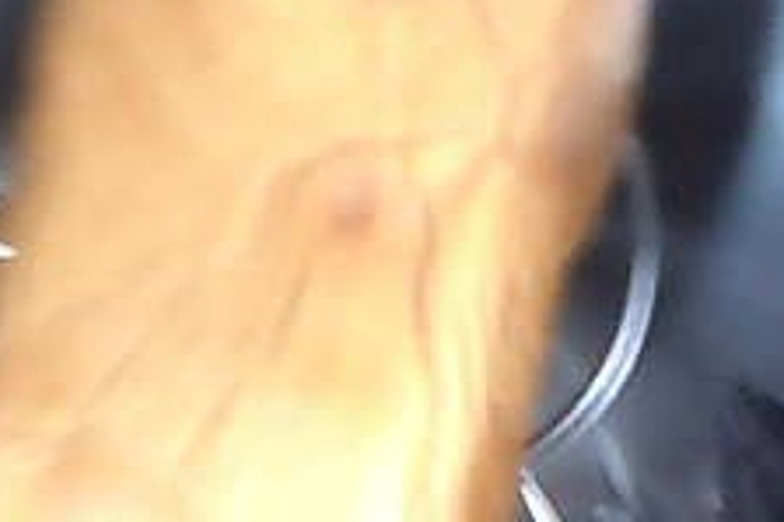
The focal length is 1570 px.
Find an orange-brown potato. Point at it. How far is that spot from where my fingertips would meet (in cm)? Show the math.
Where the fingertips would meet: pixel (219, 448), depth ≈ 12.3 cm
Orange-brown potato: pixel (285, 320), depth ≈ 13.9 cm
Forward = object depth − fingertip depth = 13.9 − 12.3 = 1.6 cm
Right of the fingertips ≈ 0.6 cm
Down from the fingertips ≈ -0.7 cm
Distance = √(forward² + right² + down²) = √(1.6² + 0.6² + (-0.7)²) = 1.8 cm
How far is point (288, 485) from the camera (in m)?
0.137
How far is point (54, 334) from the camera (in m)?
0.146
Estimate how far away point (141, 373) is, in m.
0.142
